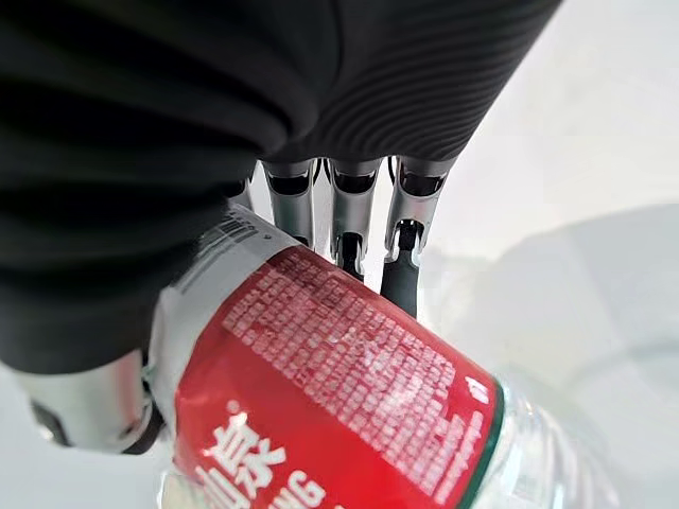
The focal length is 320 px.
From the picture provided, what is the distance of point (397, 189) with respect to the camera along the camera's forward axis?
120 millimetres

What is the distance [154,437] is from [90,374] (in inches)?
1.03

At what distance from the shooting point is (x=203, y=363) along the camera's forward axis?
2.98 inches

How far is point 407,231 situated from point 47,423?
12.3cm

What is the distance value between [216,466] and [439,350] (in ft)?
0.197

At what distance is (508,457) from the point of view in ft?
0.222

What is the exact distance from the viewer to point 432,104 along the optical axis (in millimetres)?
65

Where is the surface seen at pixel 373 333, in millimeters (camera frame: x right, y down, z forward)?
(11, 17, 82)

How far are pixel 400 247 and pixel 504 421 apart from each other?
0.075 metres

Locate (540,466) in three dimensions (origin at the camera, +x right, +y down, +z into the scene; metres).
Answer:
(0.046, 0.044, 0.070)

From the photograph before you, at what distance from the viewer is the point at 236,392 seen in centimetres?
7.3

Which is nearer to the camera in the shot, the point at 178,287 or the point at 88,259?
the point at 88,259

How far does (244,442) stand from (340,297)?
41 mm

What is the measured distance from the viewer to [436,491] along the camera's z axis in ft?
0.217

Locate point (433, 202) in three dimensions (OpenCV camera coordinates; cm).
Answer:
(3.9, -2.5, 12.0)

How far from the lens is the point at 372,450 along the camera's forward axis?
2.64 inches

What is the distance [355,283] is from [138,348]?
2.21 inches

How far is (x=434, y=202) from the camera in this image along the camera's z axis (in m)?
0.120

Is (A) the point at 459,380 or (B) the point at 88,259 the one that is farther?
(A) the point at 459,380

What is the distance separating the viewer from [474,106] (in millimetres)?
69
